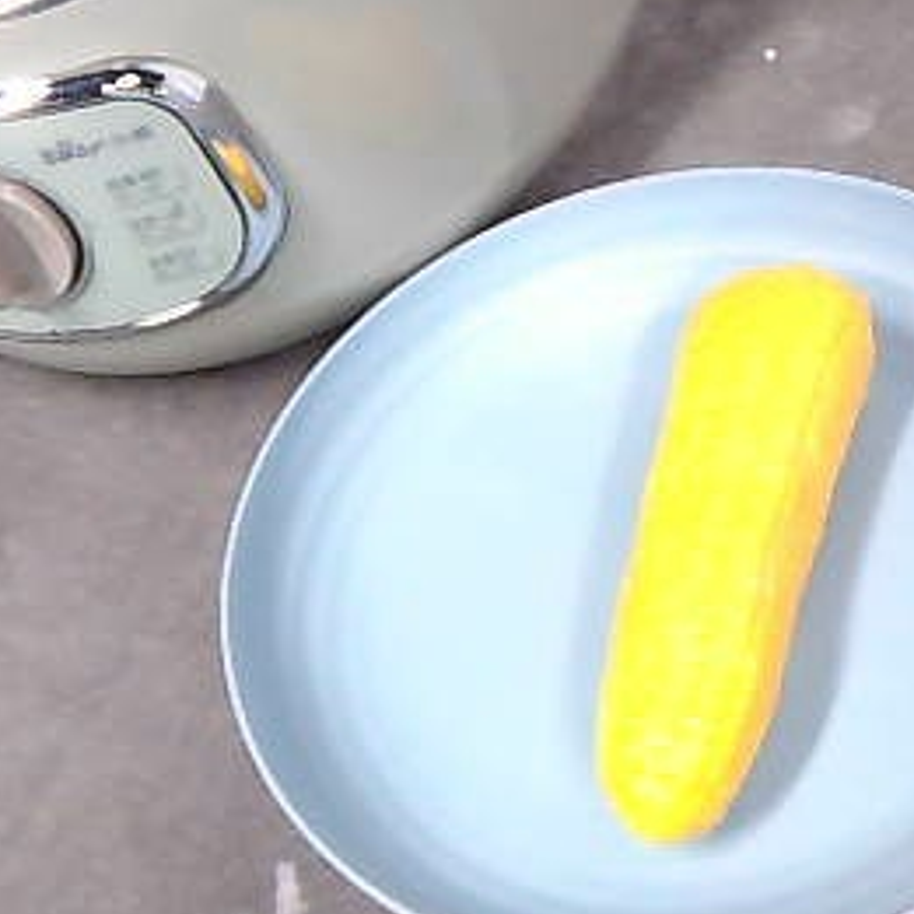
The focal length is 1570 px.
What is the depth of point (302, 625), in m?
0.380
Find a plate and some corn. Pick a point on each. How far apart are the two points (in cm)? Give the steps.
Plate: pixel (428, 593), depth ~ 37.8 cm
Corn: pixel (730, 544), depth ~ 31.6 cm
Gap in the image plane ~ 5.5 cm
Depth gap = 37.8 - 31.6 = 6.2 cm
Straight-line distance = sqrt(gap in the image plane**2 + depth gap**2) = sqrt(5.5**2 + 6.2**2) = 8.3 cm
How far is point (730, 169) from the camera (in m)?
0.376
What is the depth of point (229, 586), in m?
0.377
